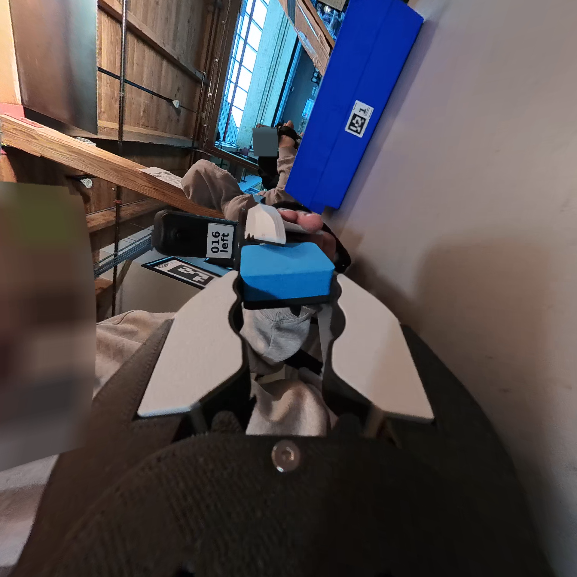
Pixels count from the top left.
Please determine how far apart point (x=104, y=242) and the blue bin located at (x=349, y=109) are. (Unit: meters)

Somewhere around 4.79 m.

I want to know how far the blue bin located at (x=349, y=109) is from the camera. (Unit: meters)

Its depth is about 0.36 m.

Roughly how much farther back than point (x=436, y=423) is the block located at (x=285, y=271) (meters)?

It's 0.06 m deeper.

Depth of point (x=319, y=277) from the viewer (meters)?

The depth is 0.13 m.

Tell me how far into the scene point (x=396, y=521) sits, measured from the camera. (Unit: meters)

0.04 m or so.

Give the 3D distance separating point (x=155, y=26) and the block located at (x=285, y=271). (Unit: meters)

My estimate is 5.38 m.

